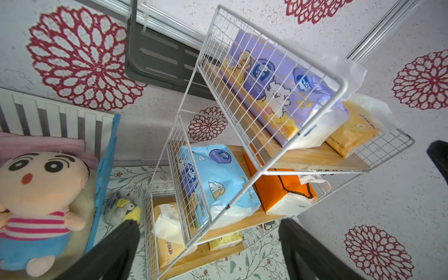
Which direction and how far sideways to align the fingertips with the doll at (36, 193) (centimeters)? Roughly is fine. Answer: left by 27 cm
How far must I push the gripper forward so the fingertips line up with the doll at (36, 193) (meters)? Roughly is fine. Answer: 0.12 m
